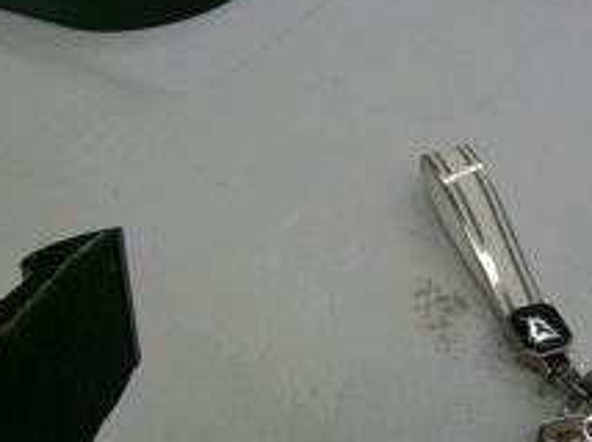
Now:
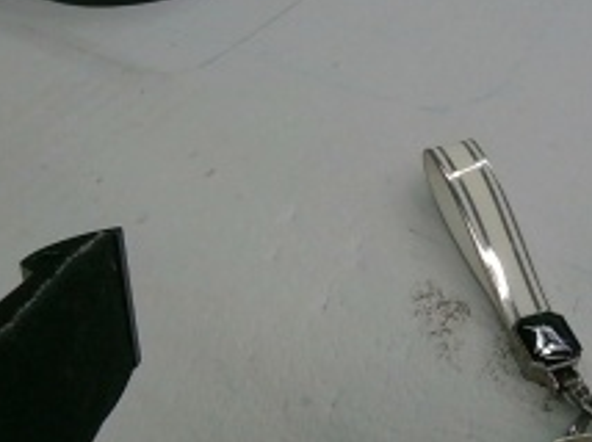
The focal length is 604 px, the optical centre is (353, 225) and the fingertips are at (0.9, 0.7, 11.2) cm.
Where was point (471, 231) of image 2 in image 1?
[466, 231]
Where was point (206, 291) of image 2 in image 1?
[217, 293]
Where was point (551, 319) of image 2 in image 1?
[544, 310]
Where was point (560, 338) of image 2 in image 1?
[552, 327]
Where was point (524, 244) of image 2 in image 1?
[517, 242]
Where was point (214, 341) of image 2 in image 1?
[226, 339]
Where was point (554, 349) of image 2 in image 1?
[546, 337]
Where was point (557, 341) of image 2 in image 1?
[549, 330]
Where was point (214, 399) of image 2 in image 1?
[227, 392]
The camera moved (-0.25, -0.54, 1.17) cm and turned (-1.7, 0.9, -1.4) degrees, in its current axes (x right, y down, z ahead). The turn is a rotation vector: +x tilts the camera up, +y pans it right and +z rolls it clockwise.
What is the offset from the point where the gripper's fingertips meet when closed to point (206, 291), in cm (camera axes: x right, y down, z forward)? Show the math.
In image 1: (217, 293)
Lens distortion: small
With the camera's turn undone = (217, 293) rotated by (1.7, -0.9, 1.4) degrees = (206, 272)
Shift in y = 272 - 291 = -19 px
Pixels from centre = 272 - 225 = 47 px
Depth = (focal length × move down - pixels from centre × move ahead) / shift = (604 × (-0.54) - 47 × 1.17) / (-19) = (-326.16 - 54.99) / (-19) = -381.15 / (-19) = 20.1 cm
Right of the camera = (x - centre x) × depth / focal length = (206 - 353) × 20.1 / 604 = -4.9 cm
Down from the camera = (y - centre y) × depth / focal length = (291 - 225) × 20.1 / 604 = 2.2 cm
From the fingertips = (right, down, depth) - fingertips = (-4.9, 2.2, 20.1) - (0.9, 0.7, 11.2) = (-5.8, 1.5, 8.9) cm
Between the fingers? no
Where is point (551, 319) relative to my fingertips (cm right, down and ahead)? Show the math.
In image 1: (544, 310)
Lens distortion: small
With the camera's turn undone = (544, 310) rotated by (1.7, -0.9, 1.4) degrees = (531, 296)
Shift in y = 296 - 319 = -23 px
Pixels from centre = 296 - 225 = 71 px
Depth = (focal length × move down - pixels from centre × move ahead) / shift = (604 × (-0.54) - 71 × 1.17) / (-23) = (-326.16 - 83.07) / (-23) = -409.23 / (-23) = 17.8 cm
Right of the camera = (x - centre x) × depth / focal length = (551 - 353) × 17.8 / 604 = 5.8 cm
Down from the camera = (y - centre y) × depth / focal length = (319 - 225) × 17.8 / 604 = 2.8 cm
From the fingertips = (right, down, depth) - fingertips = (5.8, 2.8, 17.8) - (0.9, 0.7, 11.2) = (4.9, 2.1, 6.6) cm
Between the fingers? no
